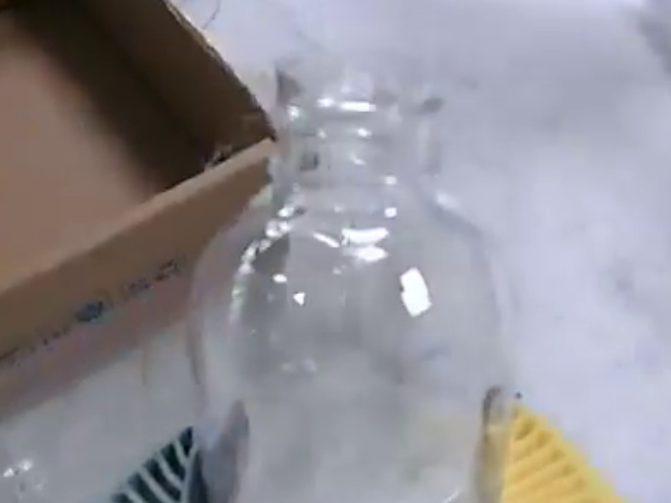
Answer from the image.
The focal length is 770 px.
Which lies at the greater depth: point x=143, y=371 or point x=114, y=146? -> point x=114, y=146
What's the z-distance of point x=623, y=306 from the camera (cm)? Roughly is fine. Spell it out. -> twenty-three centimetres
Estimate the camera's range to point x=556, y=64. Measure in cm. Roughly is fine. Spell it out. -> twenty-eight centimetres
